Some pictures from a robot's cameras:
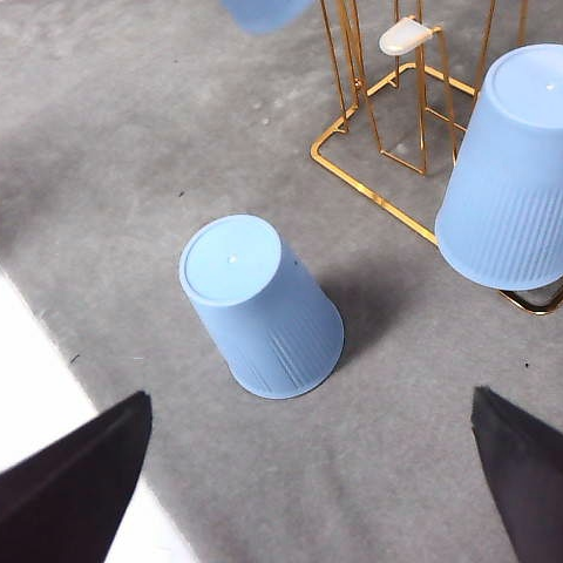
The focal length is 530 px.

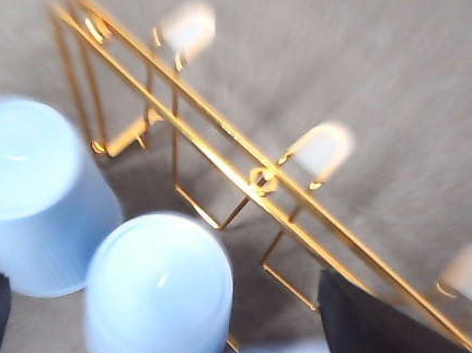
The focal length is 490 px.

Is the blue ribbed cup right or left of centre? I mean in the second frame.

Left

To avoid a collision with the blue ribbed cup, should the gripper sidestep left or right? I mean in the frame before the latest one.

Left

